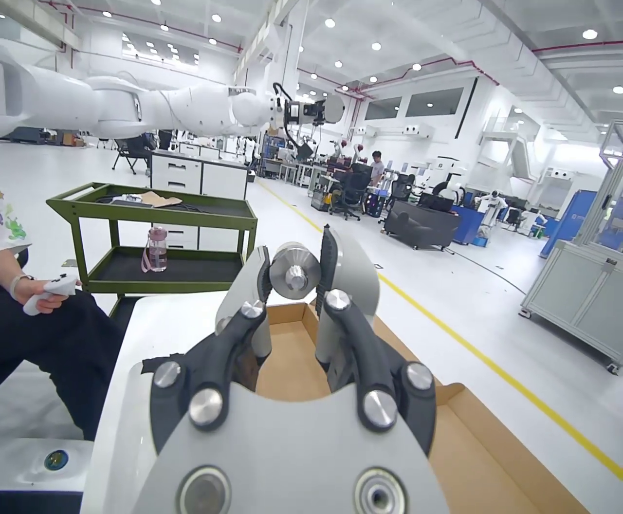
(1) In terms of distance to the camera, which is greater: the spot at (321, 434) or the spot at (267, 33)? Reply in plain English.
Solution: The spot at (267, 33) is the farther one.
(2) In terms of distance to the camera, which is greater: the spot at (440, 85) or the spot at (198, 301)? Reply in plain English.
Solution: The spot at (440, 85) is the farther one.
(3) In terms of distance to the camera, which is greater: the spot at (454, 148) or the spot at (388, 72)? Reply in plain English.
Solution: The spot at (388, 72) is the farther one.
(4) Range to the spot at (228, 67)? Reply in plain English.
Solution: It's 6.20 m away.
(5) In three-dimensional space, how far apart are the spot at (440, 85) and the spot at (228, 67)? Reply in plain English.
Solution: My estimate is 5.55 m.
(6) Using depth, how far is the spot at (198, 301) from the spot at (388, 72)? Reply in plain English.
Solution: Straight line: 7.52 m.
(7) Distance of the spot at (454, 148) relative to the spot at (267, 33)? Reply in plain English.
Solution: Approximately 4.55 m.
